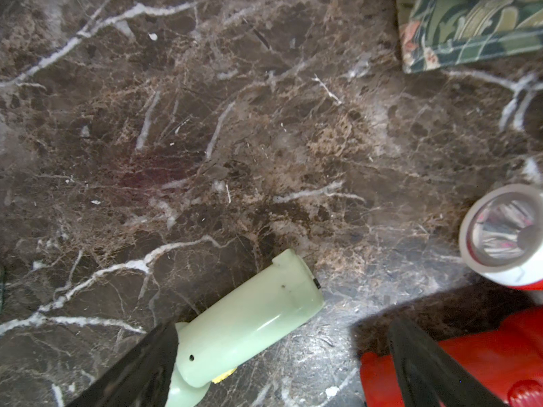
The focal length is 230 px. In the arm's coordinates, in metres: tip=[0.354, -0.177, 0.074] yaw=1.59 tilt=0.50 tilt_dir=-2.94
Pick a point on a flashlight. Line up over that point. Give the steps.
Flashlight: at (529, 242)
Spot straight below the gripper: (288, 304)
Error right in the image ≈ 0.110 m
Error up in the image ≈ 0.034 m
Image right, in the arm's axes = (cos(yaw), sin(yaw)) = (cos(1.59), sin(1.59)) = (-0.019, 1.000)
Image up, in the arm's axes = (-sin(yaw), cos(yaw)) = (-1.000, -0.019)
Move = error right × image right + error up × image up = 0.110 × (-0.019, 1.000) + 0.034 × (-1.000, -0.019) = (-0.036, 0.109) m
Target = tip + move = (0.354, -0.177) + (-0.036, 0.109) = (0.318, -0.068) m
Length of the move = √((-0.036)² + 0.109²) = 0.115 m
Lined up before the move (within 0.02 m)? 0.115 ≥ 0.02, so no
